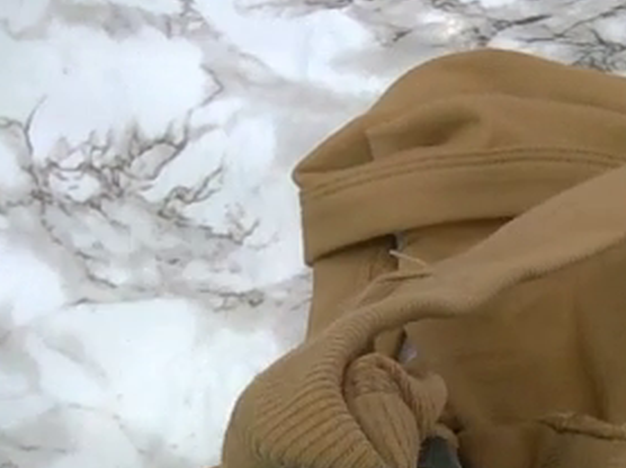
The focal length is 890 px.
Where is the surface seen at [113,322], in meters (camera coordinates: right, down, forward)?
(-0.084, 0.039, 0.392)

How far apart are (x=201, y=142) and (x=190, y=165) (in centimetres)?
1.1

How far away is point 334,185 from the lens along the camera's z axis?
1.028ft

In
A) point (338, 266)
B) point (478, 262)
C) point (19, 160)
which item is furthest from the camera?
point (19, 160)

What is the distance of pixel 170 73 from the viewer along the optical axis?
16.17 inches

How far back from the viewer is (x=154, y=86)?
0.414 meters

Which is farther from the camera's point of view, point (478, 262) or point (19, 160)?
point (19, 160)

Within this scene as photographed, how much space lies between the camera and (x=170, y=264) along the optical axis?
15.12 inches

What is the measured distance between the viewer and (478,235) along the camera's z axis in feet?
0.959

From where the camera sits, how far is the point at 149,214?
0.396 meters

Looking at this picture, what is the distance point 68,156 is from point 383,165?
18.3 cm

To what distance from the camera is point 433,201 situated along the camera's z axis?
29.5 centimetres

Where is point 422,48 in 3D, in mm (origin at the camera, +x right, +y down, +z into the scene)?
(43, -71, 347)

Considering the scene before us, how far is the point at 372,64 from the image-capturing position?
14.07 inches

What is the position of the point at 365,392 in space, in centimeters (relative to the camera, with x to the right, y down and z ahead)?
(0.8, 2.3, 12.7)

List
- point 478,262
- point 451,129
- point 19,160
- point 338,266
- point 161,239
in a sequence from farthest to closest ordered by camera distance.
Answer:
point 19,160, point 161,239, point 338,266, point 451,129, point 478,262

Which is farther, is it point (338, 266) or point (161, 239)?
point (161, 239)

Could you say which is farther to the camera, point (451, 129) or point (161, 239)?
point (161, 239)

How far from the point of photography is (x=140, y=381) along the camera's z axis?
1.235 feet

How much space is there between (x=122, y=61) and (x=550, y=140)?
22.1cm

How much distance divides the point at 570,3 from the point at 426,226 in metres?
0.100

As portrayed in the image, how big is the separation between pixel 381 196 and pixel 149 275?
5.05 inches

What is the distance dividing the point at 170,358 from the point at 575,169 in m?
0.185
